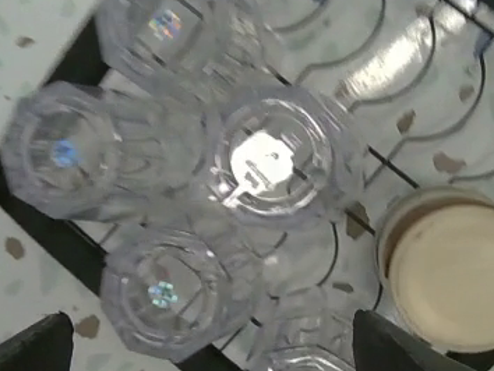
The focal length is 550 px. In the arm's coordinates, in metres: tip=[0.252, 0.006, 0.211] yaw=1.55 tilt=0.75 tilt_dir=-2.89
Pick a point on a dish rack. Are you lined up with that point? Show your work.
Dish rack: pixel (490, 53)
Going straight down, the gripper lands at: (308, 227)
Offset right in the picture ≈ 0.106 m
Offset up in the picture ≈ 0.107 m
Picture right, in the arm's axes = (cos(yaw), sin(yaw)) = (cos(1.55), sin(1.55)) = (0.021, 1.000)
Picture up, in the arm's axes = (-sin(yaw), cos(yaw)) = (-1.000, 0.021)
Move = offset right × picture right + offset up × picture up = 0.106 × (0.021, 1.000) + 0.107 × (-1.000, 0.021) = (-0.105, 0.108) m
Target = tip + move = (0.252, 0.006) + (-0.105, 0.108) = (0.147, 0.114) m
Length of the move = √((-0.105)² + 0.108²) = 0.151 m
Lined up (within 0.02 m)? 0.151 ≥ 0.02, so no
